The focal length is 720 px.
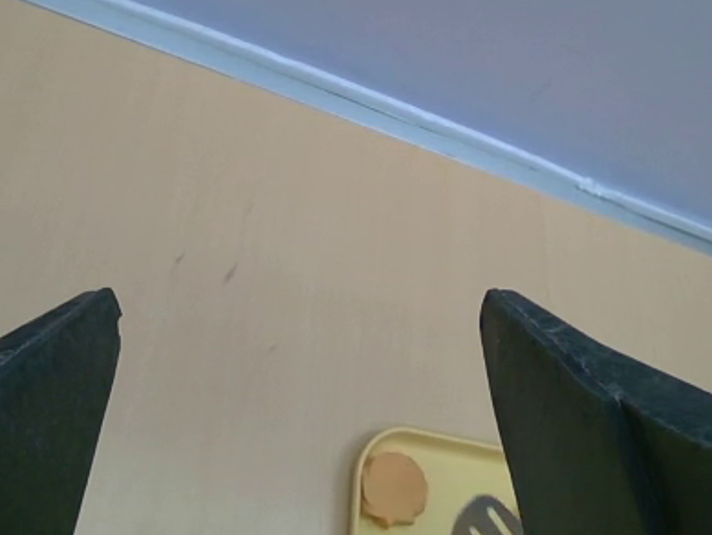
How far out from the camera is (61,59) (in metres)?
0.463

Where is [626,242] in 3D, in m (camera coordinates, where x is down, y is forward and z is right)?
(-0.022, 0.638, 0.238)

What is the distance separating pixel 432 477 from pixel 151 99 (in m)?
0.310

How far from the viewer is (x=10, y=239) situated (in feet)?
1.311

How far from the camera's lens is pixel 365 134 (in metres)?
0.555

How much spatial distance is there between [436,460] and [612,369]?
0.376 metres

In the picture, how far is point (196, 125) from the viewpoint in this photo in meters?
0.489

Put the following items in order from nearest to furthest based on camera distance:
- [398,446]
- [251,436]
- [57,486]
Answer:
[57,486] → [251,436] → [398,446]

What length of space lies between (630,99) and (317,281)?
0.300 m

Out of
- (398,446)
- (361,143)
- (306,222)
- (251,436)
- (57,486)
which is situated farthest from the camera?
(361,143)

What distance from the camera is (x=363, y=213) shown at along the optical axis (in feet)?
1.708

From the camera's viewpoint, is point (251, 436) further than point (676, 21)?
No

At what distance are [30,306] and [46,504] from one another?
1.001 feet

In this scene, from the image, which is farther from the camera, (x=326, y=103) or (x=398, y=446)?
(x=326, y=103)

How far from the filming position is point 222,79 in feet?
1.690

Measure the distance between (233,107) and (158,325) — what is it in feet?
0.583

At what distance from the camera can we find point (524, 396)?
126 mm

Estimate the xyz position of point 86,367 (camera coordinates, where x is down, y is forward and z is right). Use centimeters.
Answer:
(1.8, 13.2, -5.0)

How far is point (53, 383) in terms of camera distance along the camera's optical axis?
0.116 m

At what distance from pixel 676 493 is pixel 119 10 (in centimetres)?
53.0

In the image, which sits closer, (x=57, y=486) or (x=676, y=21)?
(x=57, y=486)

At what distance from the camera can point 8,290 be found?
1.273 feet

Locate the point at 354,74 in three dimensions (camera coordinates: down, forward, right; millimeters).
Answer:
(-156, 571, -2)
